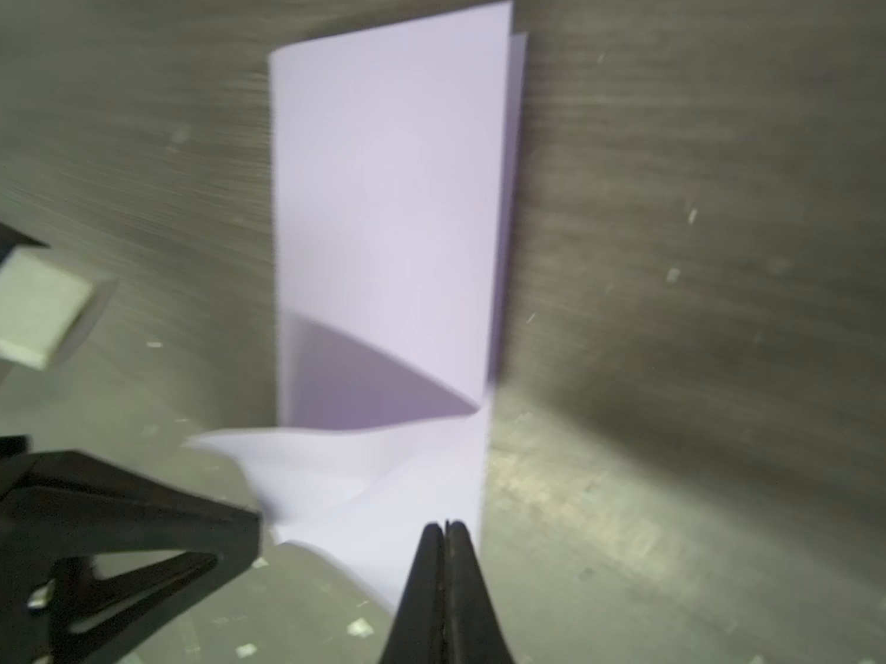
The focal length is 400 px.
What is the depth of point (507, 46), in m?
0.117
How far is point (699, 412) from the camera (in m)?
0.103
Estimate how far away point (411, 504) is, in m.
0.155
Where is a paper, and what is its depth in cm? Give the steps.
Position in the image: (392, 201)
Endpoints: (328, 561), (388, 25)
Span in pixels = sqrt((388 - 328)^2 + (561 - 25)^2) = 539 px
True span ≈ 20.9 cm
Distance from the camera = focal length * true span / span in pixels = 400 * 20.9 / 539 = 15.5 cm
